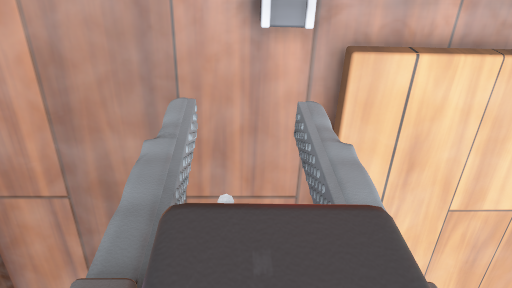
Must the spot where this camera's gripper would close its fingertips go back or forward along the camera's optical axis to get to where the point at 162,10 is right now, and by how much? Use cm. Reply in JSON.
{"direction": "forward", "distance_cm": 16.7}

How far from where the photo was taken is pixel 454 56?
34.2cm

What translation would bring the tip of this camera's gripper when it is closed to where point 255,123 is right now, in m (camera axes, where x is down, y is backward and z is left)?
(-0.009, -0.226, -0.004)

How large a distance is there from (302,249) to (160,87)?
1.141ft

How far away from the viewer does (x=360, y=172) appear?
11.7 cm

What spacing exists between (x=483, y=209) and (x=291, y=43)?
0.294 m

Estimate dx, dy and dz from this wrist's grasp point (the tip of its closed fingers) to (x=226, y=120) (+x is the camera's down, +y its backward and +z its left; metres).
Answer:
(-0.012, -0.223, 0.026)

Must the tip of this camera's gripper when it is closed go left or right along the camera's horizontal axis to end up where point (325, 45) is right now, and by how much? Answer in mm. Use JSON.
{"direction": "right", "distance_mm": 69}

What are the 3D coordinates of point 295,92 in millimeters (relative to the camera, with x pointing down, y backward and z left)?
(-51, -379, -39)

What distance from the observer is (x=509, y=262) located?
48.1 centimetres

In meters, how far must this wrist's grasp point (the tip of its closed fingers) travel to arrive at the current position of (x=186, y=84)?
0.217

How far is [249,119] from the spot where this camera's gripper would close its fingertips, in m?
0.224

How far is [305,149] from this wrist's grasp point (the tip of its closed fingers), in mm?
37

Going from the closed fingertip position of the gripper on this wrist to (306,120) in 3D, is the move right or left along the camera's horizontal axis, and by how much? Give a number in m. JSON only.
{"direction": "right", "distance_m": 0.024}

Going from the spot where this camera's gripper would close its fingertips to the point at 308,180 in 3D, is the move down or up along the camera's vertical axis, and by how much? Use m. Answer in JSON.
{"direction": "down", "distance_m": 0.025}

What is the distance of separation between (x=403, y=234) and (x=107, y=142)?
1.150 ft

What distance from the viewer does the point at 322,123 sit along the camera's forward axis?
0.146 metres

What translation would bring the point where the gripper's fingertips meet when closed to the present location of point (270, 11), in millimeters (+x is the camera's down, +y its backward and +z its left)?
(-97, -143, -16)

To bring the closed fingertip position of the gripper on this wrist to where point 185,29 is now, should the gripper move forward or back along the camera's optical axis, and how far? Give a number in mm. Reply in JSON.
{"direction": "forward", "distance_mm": 176}

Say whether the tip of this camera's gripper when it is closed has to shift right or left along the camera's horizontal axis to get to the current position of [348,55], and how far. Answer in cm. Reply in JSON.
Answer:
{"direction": "right", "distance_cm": 8.9}
